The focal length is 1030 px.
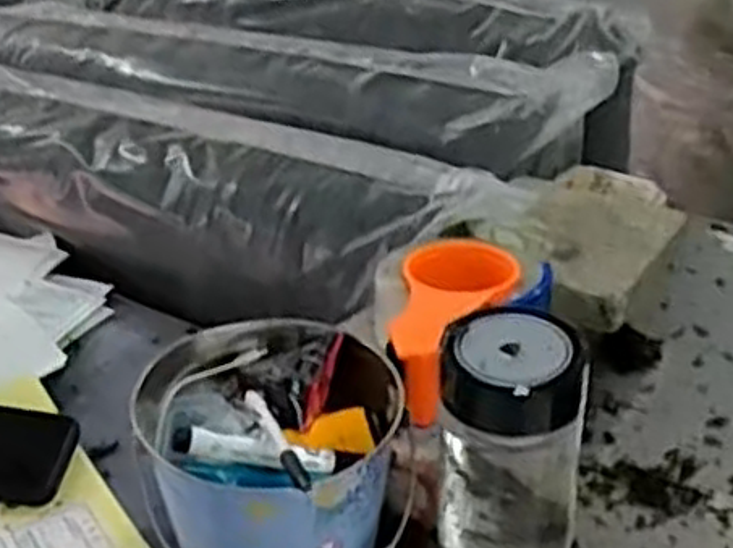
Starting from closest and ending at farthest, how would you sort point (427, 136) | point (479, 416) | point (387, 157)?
1. point (479, 416)
2. point (387, 157)
3. point (427, 136)

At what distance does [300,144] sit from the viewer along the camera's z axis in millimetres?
871

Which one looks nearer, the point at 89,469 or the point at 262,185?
the point at 89,469

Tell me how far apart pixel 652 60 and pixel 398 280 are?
1.63m

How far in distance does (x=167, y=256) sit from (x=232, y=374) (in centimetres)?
27.2

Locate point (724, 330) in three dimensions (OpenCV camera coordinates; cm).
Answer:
(28.2, 4.5, 85.4)

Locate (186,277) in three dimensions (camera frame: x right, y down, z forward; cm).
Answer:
(-15.5, 0.3, 87.8)

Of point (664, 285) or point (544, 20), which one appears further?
point (544, 20)

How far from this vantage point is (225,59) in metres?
1.11

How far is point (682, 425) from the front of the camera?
2.485ft

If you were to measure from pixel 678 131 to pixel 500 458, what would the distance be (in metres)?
1.77

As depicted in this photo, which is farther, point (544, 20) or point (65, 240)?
point (544, 20)

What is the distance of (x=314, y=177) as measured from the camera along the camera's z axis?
2.769 feet

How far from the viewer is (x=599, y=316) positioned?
76.0 centimetres

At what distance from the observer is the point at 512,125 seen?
938 mm

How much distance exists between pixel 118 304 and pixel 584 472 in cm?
41.9

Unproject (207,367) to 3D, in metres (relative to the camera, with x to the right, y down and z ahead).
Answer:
(-0.101, 0.060, 0.651)

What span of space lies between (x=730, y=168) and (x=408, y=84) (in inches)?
53.77

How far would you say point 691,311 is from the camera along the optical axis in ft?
2.88

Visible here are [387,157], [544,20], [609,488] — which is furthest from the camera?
[544,20]

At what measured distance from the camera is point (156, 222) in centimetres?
91.0

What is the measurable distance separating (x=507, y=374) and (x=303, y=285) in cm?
30.3

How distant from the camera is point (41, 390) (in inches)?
30.87
